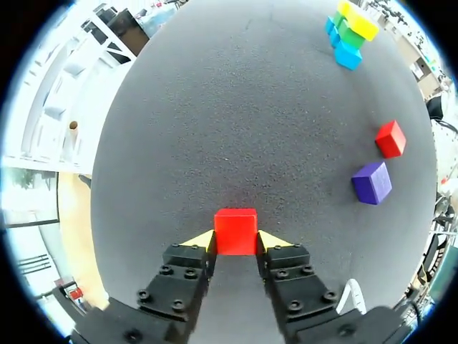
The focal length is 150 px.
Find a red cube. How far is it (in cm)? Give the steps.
Position in the image: (235, 231)
Edge pixels: (215, 232), (257, 232)
Size in pixels = 257 - 215 = 42 px
Physical size ≈ 2.8 cm
Depth = focal length × physical size / size in pixels = 150 × 2.8 / 42 = 10.0 cm
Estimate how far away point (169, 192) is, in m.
0.14
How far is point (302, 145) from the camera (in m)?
0.13
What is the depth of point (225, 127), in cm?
13.5
